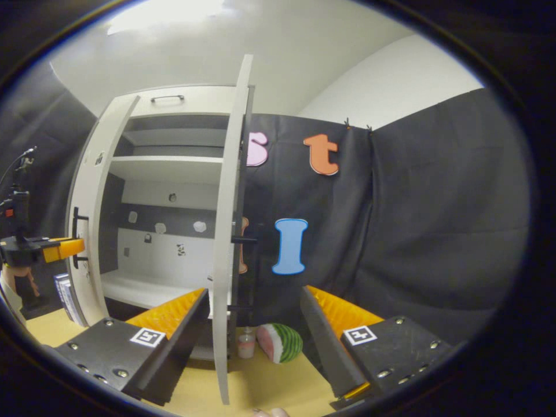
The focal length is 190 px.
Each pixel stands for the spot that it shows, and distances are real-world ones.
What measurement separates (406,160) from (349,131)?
40.8cm

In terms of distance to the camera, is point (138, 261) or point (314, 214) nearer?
point (138, 261)

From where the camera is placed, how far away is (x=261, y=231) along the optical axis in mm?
875

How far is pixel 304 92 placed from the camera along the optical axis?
1760mm

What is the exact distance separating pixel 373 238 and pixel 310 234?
33.1cm

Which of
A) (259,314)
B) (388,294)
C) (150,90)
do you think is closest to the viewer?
(150,90)

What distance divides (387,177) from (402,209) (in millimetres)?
213

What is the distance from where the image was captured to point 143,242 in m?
0.534

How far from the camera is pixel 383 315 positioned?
0.633m

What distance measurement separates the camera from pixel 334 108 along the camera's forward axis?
4.668 feet

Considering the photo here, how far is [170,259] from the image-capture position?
0.553m

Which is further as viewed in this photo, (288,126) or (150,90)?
(288,126)

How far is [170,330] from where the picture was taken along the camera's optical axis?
69 mm

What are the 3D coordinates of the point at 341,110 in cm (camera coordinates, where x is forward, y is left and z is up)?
(133.6, -57.6, 95.4)

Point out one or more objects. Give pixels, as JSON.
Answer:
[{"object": "double-door shoe cabinet", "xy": [172, 168]}, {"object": "table", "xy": [253, 388]}, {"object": "small cup", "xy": [246, 341]}, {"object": "watermelon slice", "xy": [280, 341]}]

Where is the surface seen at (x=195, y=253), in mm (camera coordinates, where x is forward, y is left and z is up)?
(580, 283, -178)

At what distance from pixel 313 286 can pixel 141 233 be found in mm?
820

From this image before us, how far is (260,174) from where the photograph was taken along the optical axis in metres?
0.915
